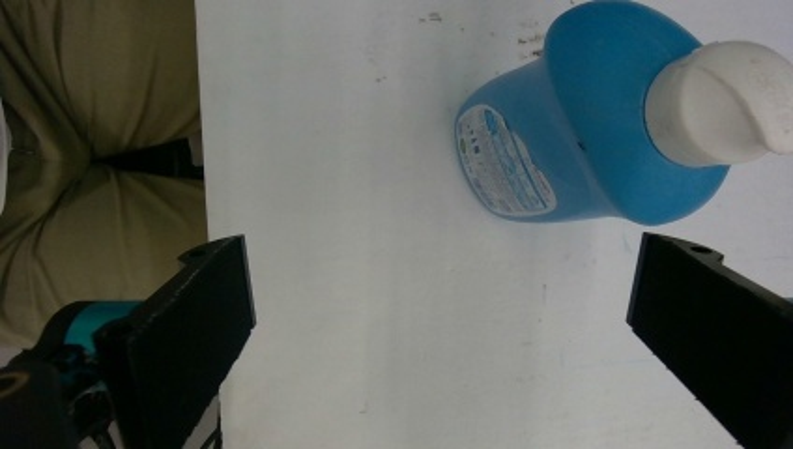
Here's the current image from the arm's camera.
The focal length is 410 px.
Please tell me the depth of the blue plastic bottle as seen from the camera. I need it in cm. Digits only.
14.9
